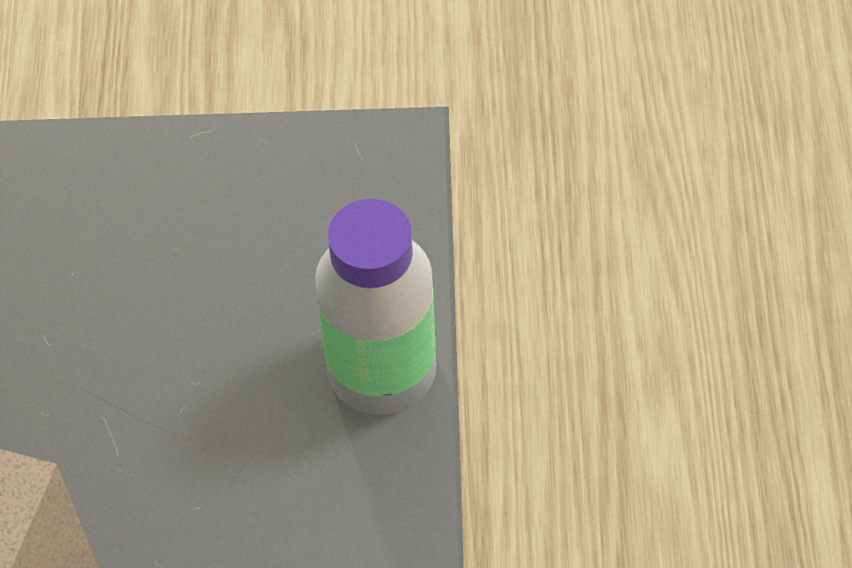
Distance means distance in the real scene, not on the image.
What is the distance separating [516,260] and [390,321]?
3.235 ft

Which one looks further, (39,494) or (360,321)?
(360,321)

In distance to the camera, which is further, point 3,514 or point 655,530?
point 655,530

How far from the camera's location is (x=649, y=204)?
1.729 m

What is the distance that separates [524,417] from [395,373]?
2.878 feet

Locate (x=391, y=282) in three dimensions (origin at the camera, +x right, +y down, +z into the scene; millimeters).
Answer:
(-12, 0, 711)

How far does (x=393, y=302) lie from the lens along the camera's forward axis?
717mm

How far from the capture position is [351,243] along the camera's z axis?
2.315 ft

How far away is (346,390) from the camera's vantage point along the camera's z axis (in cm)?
76.9

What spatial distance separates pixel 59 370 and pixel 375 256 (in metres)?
0.162

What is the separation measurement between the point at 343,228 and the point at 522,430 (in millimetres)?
922

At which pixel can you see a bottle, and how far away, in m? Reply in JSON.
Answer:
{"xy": [376, 309], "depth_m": 0.717}

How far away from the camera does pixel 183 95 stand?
5.927 ft

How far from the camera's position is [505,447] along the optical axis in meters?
1.606

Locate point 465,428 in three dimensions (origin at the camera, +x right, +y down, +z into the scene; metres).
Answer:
(0.032, 0.117, 1.617)

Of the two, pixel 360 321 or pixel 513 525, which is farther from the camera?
pixel 513 525

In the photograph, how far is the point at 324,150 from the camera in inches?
33.31

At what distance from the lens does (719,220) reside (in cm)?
171.8
